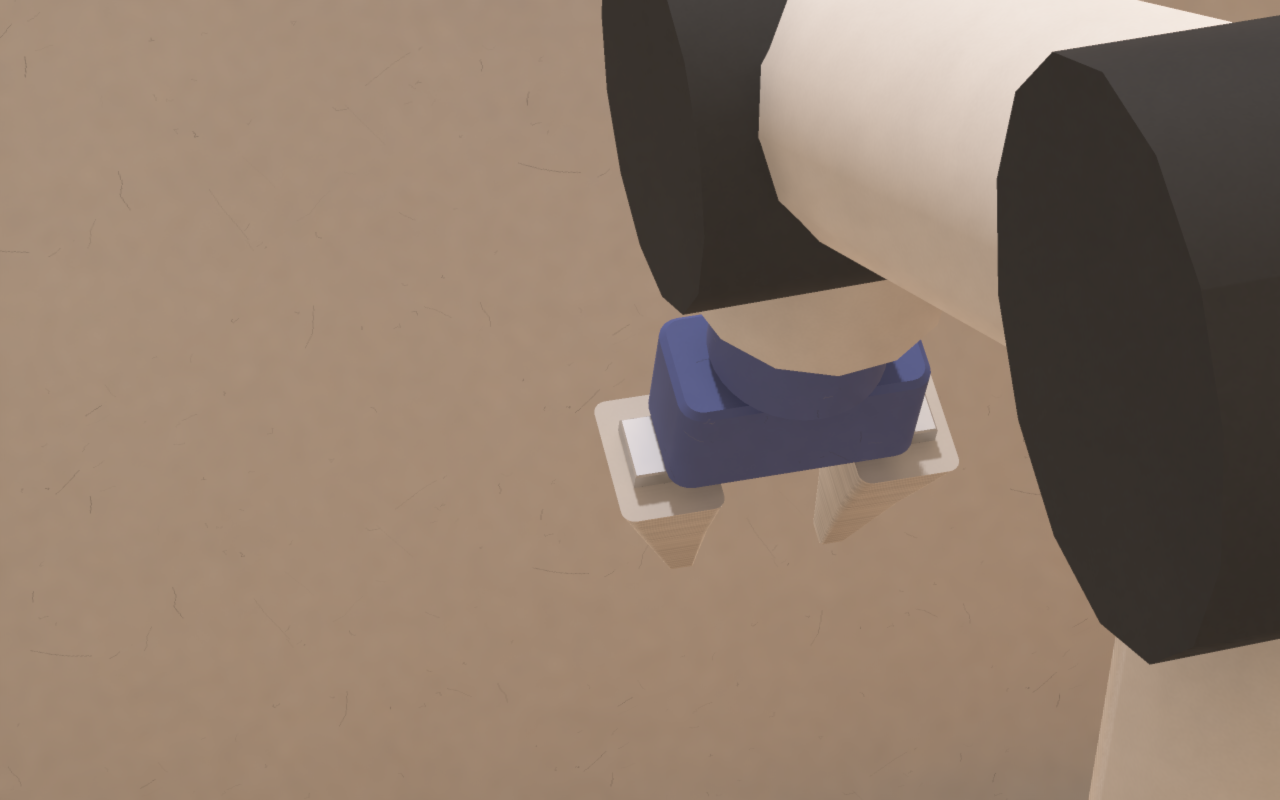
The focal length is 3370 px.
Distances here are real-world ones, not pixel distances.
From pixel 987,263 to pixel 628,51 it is 22 cm.
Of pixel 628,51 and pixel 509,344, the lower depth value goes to pixel 628,51.
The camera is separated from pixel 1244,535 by 46 cm.
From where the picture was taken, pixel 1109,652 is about 129 cm away.
